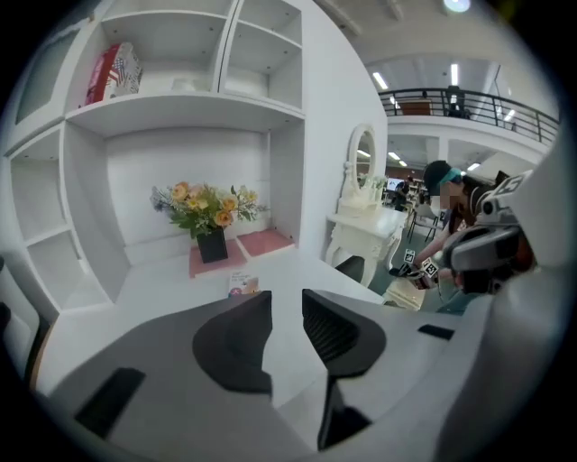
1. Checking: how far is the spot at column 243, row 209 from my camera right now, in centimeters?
It's 35.1 centimeters away.
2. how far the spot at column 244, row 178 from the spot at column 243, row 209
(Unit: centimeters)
About 29.8 centimeters apart.
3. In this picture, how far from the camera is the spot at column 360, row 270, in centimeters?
154.8 centimeters, roughly.
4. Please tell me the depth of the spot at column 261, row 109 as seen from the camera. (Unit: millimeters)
326 millimeters or so.
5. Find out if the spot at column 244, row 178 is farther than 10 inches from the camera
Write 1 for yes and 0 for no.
1
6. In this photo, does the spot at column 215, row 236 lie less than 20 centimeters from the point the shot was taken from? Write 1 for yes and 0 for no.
0
